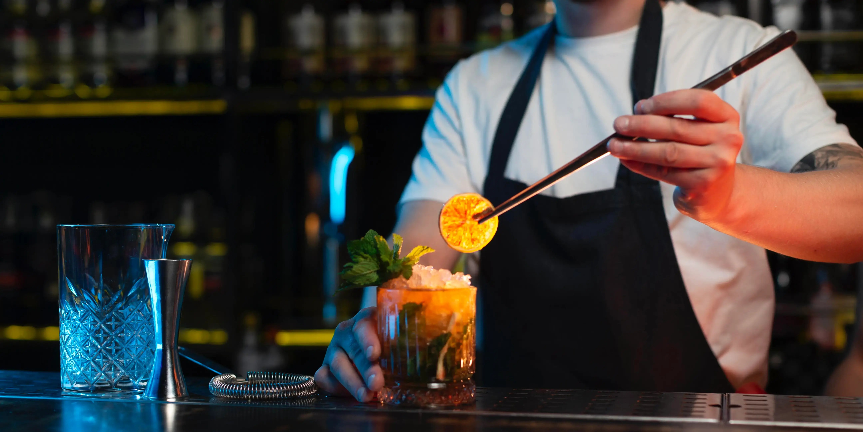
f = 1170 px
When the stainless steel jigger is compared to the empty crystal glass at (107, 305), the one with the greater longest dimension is the empty crystal glass.
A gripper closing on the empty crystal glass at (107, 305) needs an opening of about 78 mm.
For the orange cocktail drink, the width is 76 mm.
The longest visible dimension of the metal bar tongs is 285 mm.
